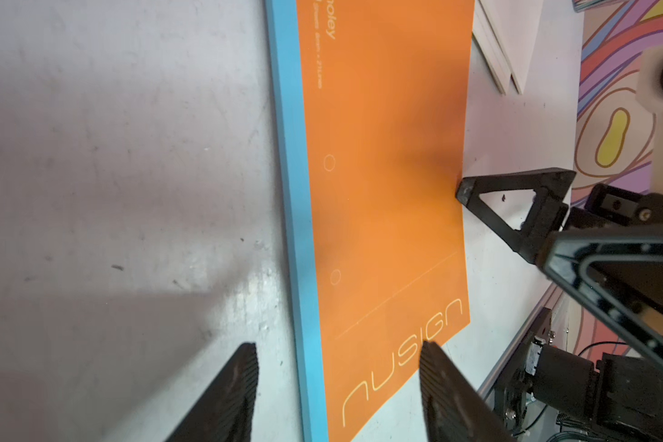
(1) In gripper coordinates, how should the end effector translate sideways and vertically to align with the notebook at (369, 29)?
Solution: 1.5 centimetres right / 8.5 centimetres up.
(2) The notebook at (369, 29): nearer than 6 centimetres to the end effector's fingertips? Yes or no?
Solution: No.
